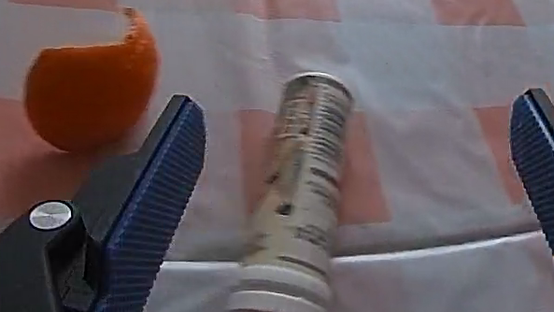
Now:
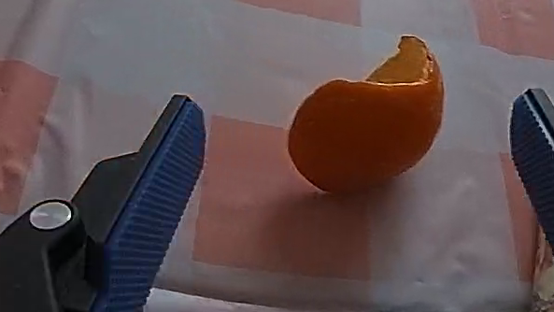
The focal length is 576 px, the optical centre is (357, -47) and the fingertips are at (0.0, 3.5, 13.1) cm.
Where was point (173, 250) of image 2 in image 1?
out of view
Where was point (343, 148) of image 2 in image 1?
[58, 107]
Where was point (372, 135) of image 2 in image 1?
[78, 94]
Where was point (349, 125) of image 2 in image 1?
[64, 88]
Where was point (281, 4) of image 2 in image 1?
out of view
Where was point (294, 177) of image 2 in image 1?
[35, 138]
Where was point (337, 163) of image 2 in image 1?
[58, 121]
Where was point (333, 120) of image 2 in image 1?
[49, 84]
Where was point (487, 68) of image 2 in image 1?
[236, 34]
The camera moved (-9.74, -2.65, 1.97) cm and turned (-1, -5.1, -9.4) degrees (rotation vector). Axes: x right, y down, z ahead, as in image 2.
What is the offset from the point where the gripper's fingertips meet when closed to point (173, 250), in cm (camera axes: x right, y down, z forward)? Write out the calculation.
In image 1: out of view, so can't triangulate
Depth: about 15.3 cm
Right of the camera: about -5.7 cm
Down from the camera: about 9.1 cm
Offset = (right, down, depth) - fingertips = (-5.7, 9.1, 15.3) - (0.0, 3.5, 13.1) = (-5.7, 5.6, 2.2) cm
Between the fingers? no
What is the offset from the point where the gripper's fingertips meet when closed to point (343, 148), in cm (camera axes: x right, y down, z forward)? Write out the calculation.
In image 1: (58, 107)
Lens distortion: too large to triangulate
Depth: about 17.8 cm
Right of the camera: about -0.5 cm
Down from the camera: about 6.3 cm
Offset = (right, down, depth) - fingertips = (-0.5, 6.3, 17.8) - (0.0, 3.5, 13.1) = (-0.5, 2.8, 4.7) cm
Between the fingers? no
